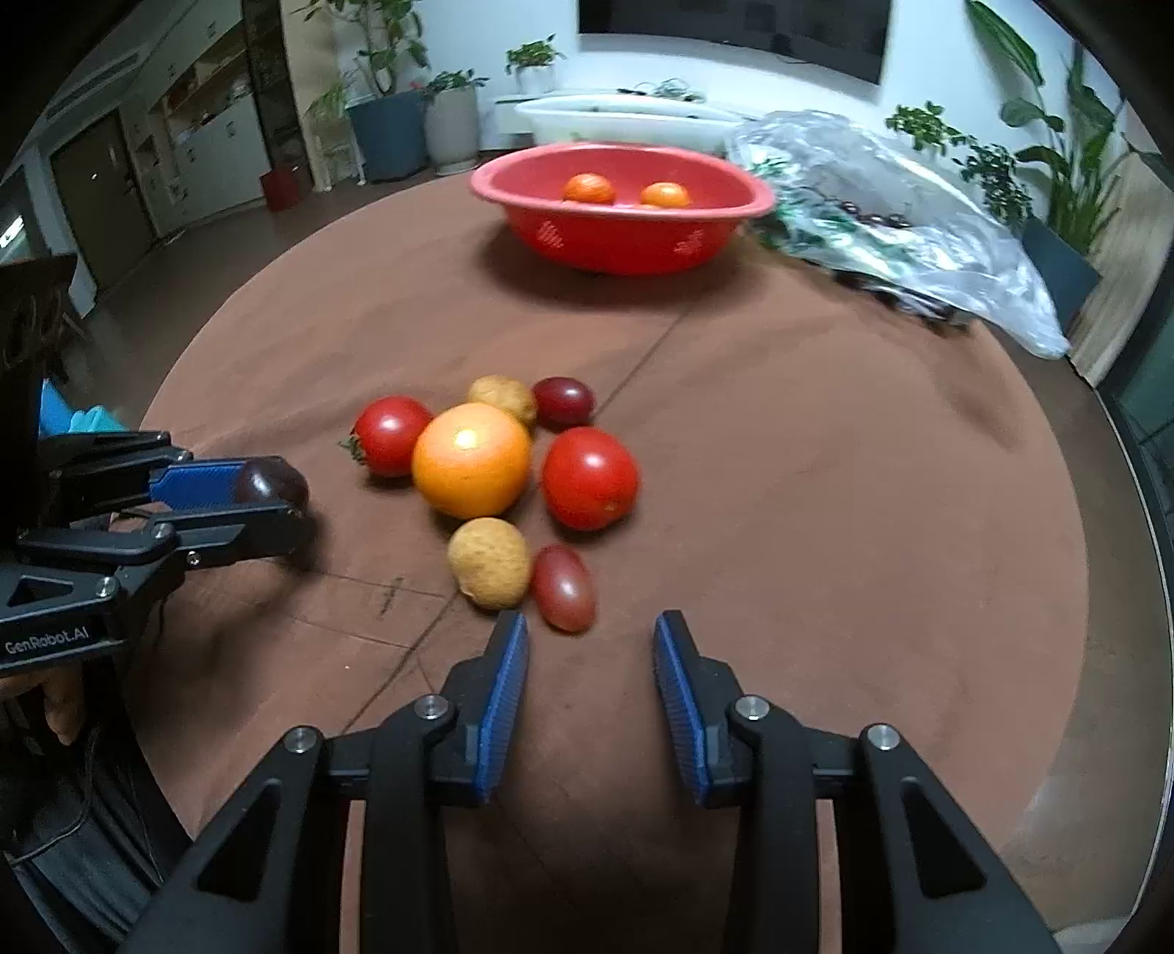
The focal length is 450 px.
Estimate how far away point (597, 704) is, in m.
0.12
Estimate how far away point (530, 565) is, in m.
0.13
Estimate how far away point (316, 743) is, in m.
0.07
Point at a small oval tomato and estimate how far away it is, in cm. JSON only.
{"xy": [563, 587], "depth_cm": 12.6}
